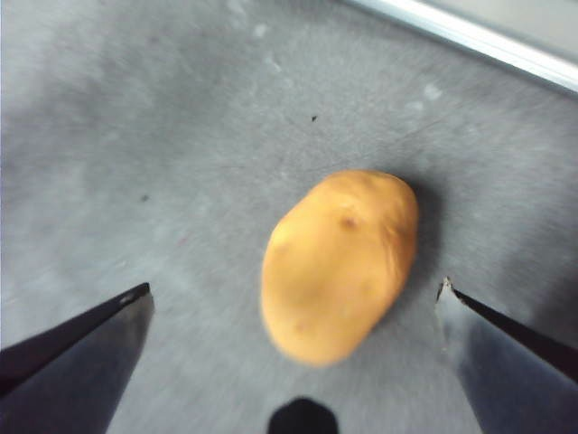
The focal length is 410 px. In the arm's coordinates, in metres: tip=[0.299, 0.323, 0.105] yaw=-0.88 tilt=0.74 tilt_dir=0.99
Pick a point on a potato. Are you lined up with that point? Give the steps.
Potato: pixel (340, 262)
Spot straight below the gripper: (318, 307)
Error right in the image ≈ 0.010 m
Error up in the image ≈ 0.017 m
Image right, in the arm's axes = (cos(yaw), sin(yaw)) = (cos(-0.88), sin(-0.88)) = (0.637, -0.771)
Image up, in the arm's axes = (-sin(yaw), cos(yaw)) = (0.771, 0.637)
Move = error right * image right + error up * image up = 0.010 * (0.637, -0.771) + 0.017 * (0.771, 0.637) = (0.019, 0.003) m
Target = tip + move = (0.299, 0.323) + (0.019, 0.003) = (0.318, 0.326) m
Distance to move = sqrt(0.019^2 + 0.003^2) = 0.019 m
Lined up (within 0.02 m)? 0.019 < 0.02, so yes
